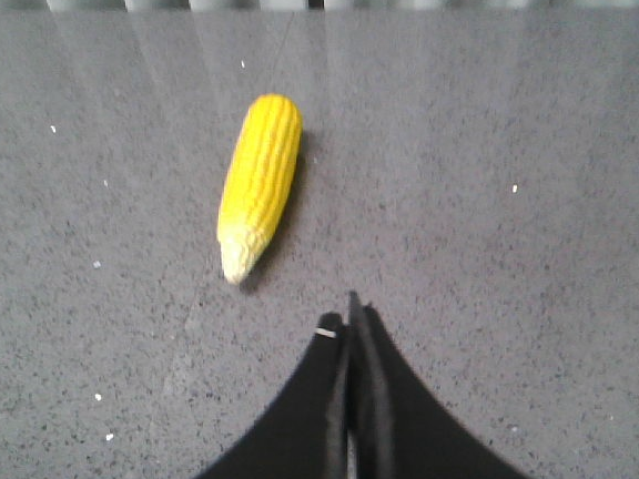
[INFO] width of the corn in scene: 46 millimeters
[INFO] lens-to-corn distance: 390 millimeters
